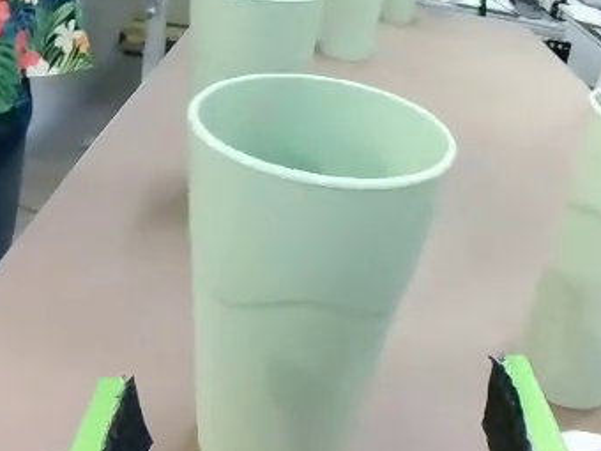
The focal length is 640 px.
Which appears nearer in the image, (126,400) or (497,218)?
(126,400)

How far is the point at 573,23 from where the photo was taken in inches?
84.06

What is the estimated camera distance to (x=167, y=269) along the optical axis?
1.288 ft

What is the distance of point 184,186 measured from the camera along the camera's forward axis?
48.3 cm

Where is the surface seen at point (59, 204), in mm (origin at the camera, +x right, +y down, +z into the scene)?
(-173, -14, 439)

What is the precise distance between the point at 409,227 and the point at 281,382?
0.239 feet

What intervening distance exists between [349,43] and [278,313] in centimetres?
66.1

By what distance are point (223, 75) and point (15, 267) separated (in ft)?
0.586

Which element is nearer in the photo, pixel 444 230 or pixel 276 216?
pixel 276 216

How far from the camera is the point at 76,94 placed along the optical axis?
113.59 inches

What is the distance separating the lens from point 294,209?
180 millimetres

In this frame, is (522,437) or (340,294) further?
(340,294)

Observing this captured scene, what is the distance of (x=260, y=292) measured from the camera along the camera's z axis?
20.0 cm

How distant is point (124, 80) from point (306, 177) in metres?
3.174

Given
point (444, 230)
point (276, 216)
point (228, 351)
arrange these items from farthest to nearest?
point (444, 230) → point (228, 351) → point (276, 216)

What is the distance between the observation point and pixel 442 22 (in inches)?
43.23

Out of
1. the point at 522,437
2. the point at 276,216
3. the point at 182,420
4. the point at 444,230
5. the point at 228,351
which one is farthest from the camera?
the point at 444,230

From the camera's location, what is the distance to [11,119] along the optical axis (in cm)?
78.2

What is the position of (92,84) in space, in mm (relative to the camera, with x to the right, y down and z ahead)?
(-1041, -705, 3051)

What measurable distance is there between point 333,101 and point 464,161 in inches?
14.81

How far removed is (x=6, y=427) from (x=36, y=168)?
2215mm

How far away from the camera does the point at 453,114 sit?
0.703 meters

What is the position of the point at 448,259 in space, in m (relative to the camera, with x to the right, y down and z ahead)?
(0.105, 0.024, 0.448)
